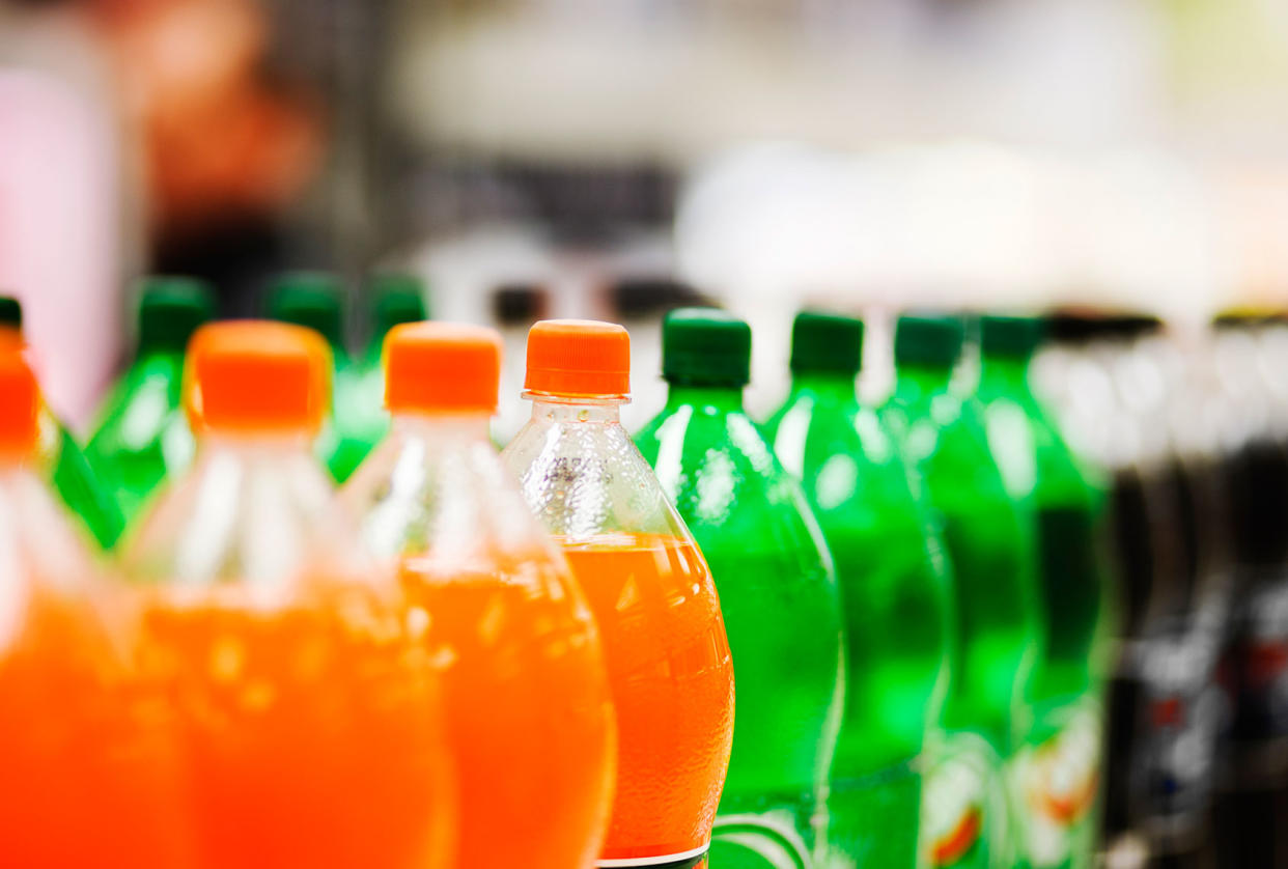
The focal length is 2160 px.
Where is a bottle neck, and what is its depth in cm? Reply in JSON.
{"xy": [576, 409], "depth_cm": 64.7}
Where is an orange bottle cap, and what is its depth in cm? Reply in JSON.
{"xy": [258, 376], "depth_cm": 50.4}
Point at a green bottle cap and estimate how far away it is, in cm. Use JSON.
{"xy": [706, 347], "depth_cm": 68.8}
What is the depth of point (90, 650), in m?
0.485
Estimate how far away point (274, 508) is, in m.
0.512
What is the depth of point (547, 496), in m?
0.639
